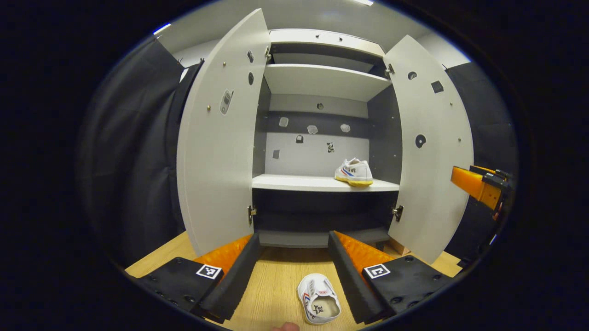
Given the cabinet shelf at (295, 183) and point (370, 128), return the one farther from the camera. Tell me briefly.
It's point (370, 128).

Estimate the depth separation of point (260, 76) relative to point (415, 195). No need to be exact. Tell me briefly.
Point (260, 76) is farther by 6 centimetres.

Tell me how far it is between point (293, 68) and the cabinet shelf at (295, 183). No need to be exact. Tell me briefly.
approx 47 centimetres

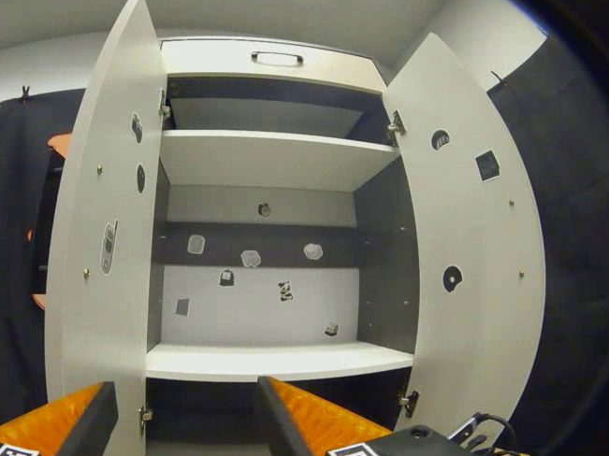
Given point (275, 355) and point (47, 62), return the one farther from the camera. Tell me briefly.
It's point (47, 62).

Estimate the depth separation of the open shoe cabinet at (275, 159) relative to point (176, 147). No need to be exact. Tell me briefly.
The open shoe cabinet at (275, 159) is farther by 10 centimetres.

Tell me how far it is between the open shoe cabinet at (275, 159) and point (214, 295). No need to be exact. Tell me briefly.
approx 38 centimetres

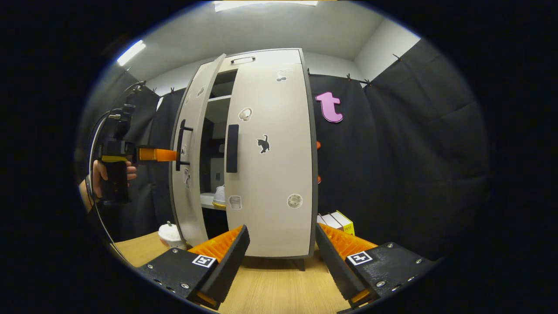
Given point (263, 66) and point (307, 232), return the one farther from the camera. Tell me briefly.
It's point (263, 66).

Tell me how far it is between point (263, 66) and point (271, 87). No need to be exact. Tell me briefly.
approx 15 centimetres

